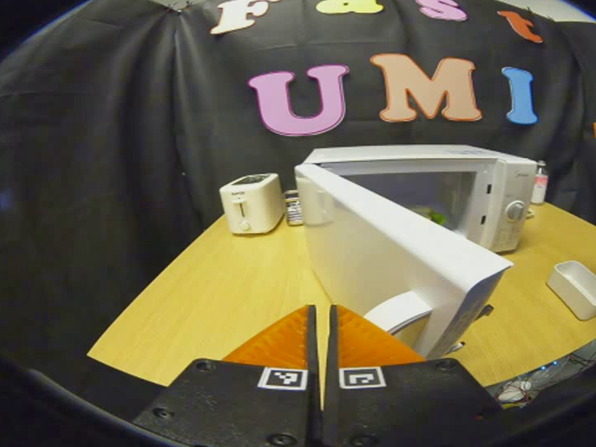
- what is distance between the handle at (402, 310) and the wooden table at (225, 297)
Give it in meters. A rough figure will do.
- Approx. 0.35 meters.
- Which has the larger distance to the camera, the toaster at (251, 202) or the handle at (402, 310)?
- The toaster.
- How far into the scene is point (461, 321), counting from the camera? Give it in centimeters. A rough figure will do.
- Approx. 11 centimeters.
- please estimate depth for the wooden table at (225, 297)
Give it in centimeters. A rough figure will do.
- Approx. 42 centimeters.
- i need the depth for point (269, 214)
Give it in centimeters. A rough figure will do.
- Approx. 66 centimeters.
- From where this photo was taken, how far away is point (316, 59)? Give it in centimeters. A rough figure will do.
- Approx. 67 centimeters.
